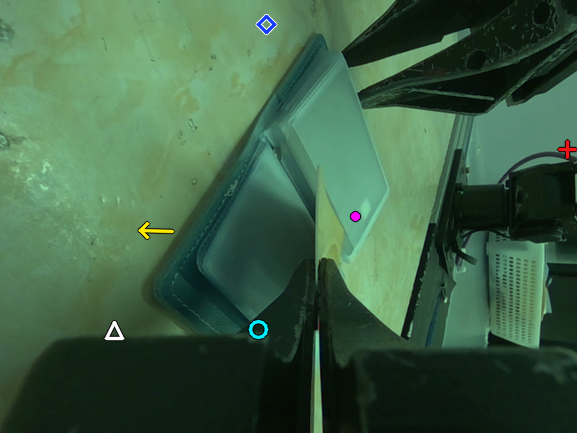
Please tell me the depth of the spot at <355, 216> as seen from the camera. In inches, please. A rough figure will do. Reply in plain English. The distance between the lens and the spot at <355, 216> is 8 in.
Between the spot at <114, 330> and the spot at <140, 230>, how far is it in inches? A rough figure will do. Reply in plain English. Taking depth into account, the spot at <140, 230> and the spot at <114, 330> are 1 in apart.
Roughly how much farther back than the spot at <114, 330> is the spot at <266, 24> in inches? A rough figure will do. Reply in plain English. Behind the spot at <114, 330>, at a greater camera distance, sits the spot at <266, 24>, by 2 in.
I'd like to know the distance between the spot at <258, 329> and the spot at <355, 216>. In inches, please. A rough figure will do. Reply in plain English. Straight-line distance, the spot at <258, 329> to the spot at <355, 216>: 6 in.
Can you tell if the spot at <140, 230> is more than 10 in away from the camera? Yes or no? no
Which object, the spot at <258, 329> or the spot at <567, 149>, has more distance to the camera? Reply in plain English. Between the spot at <258, 329> and the spot at <567, 149>, the object deeper in the scene is the spot at <567, 149>.
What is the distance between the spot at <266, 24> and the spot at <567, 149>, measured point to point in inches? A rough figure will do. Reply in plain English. The straight-line distance between the spot at <266, 24> and the spot at <567, 149> is 30 in.
